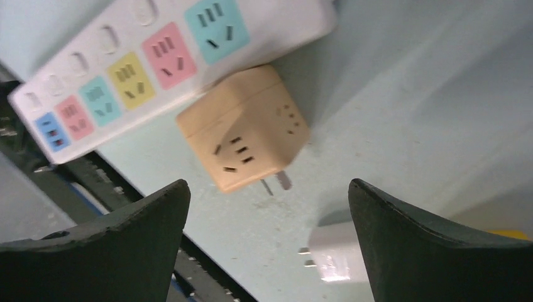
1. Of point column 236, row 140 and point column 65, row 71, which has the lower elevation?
Of point column 236, row 140 and point column 65, row 71, point column 65, row 71 is lower.
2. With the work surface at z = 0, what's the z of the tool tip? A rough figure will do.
The fingertips are 6 cm off the work surface.
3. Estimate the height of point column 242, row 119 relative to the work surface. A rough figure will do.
Point column 242, row 119 is 6 cm above the work surface.
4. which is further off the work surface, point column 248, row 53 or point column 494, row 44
Of point column 248, row 53 and point column 494, row 44, point column 248, row 53 is higher.
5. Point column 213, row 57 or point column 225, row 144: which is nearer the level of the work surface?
Of point column 213, row 57 and point column 225, row 144, point column 213, row 57 is lower.
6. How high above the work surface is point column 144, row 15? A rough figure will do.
Relative to the work surface, the height of point column 144, row 15 is 3 cm.
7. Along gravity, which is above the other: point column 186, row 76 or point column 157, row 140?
The one that's higher is point column 186, row 76.
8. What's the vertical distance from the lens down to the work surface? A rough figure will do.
The lens's height over the work surface is 18 cm.
